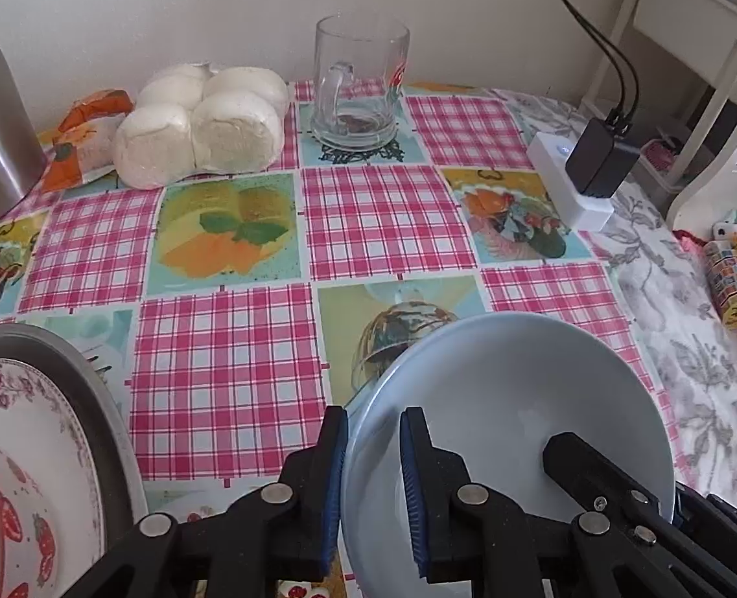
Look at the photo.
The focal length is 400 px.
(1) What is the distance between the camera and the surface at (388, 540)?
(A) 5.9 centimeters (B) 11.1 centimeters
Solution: (B)
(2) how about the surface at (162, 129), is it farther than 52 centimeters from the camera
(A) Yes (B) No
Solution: (B)
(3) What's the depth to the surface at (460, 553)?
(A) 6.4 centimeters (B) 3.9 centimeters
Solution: (A)
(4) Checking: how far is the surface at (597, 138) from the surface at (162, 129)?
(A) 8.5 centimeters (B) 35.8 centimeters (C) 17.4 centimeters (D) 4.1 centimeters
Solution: (B)
